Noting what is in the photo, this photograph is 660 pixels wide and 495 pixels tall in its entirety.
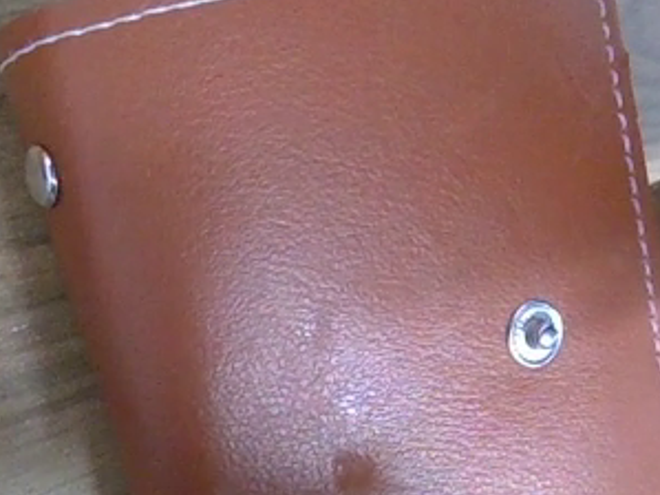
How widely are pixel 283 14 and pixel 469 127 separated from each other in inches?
1.06

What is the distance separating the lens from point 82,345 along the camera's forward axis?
104mm

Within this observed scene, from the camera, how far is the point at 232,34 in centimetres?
9.6

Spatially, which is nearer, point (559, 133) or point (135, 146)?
point (135, 146)

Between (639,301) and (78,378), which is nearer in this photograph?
(78,378)

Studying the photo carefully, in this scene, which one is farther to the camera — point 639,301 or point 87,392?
point 639,301

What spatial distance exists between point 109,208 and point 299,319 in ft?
0.080

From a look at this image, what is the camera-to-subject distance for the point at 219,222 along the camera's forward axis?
9.5 cm

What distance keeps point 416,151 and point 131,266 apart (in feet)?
0.121

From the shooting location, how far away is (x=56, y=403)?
0.101 meters

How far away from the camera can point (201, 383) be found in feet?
0.311

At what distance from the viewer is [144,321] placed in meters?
0.093

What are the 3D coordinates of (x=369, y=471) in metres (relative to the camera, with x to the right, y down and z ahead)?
(0.005, 0.027, 0.103)

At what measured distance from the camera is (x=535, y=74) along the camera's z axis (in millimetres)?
115

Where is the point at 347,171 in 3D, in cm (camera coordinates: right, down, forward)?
(0.2, -0.9, 10.2)

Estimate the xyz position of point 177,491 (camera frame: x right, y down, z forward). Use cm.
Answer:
(-1.7, 2.7, 9.5)

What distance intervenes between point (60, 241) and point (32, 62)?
1.8 cm

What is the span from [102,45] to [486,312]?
56 millimetres

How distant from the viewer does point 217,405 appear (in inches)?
3.75

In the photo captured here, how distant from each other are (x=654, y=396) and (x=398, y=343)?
0.046 m

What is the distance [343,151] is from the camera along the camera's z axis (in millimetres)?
102
